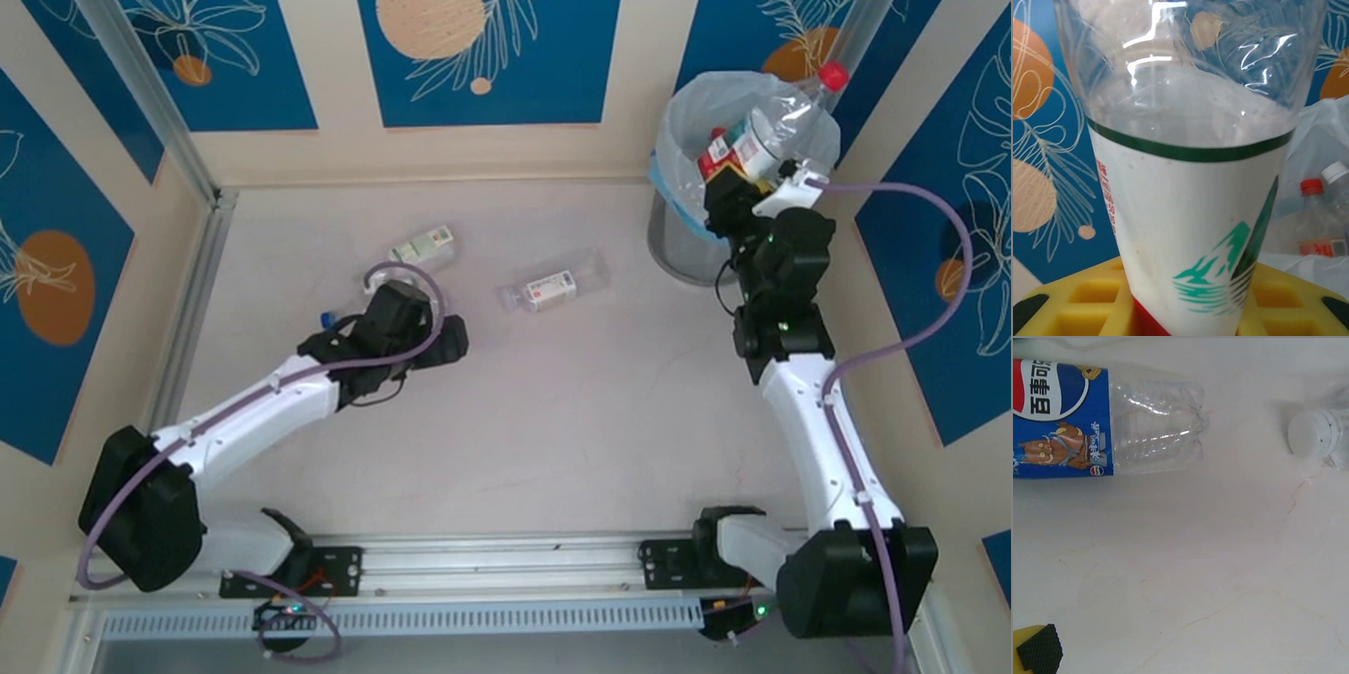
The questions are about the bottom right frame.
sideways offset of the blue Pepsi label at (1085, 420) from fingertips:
Left: 71 mm
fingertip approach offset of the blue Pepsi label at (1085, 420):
118 mm
